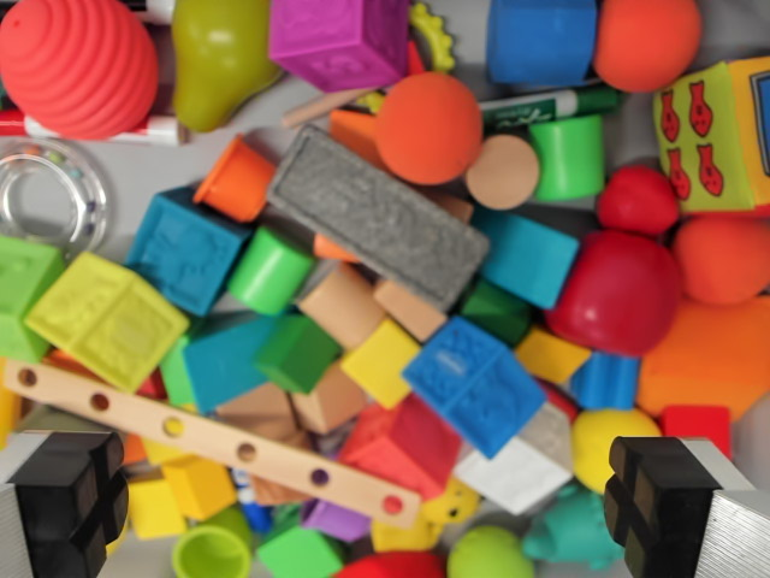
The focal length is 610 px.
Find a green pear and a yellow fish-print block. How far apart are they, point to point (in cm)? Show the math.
Green pear: at (217, 54), depth: about 32.8 cm
Yellow fish-print block: at (714, 133), depth: about 32.4 cm
Gap across the image: about 26.7 cm
Depth gap = 32.8 - 32.4 = 0.4 cm
Straight-line distance = sqrt(gap across the image^2 + depth gap^2) = sqrt(26.7^2 + 0.4^2) = 26.7 cm
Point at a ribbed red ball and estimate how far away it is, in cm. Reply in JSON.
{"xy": [78, 60], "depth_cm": 31.2}
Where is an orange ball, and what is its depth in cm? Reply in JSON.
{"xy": [427, 127], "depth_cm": 32.0}
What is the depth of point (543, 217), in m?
0.41
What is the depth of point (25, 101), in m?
0.32
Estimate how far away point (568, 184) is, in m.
0.37
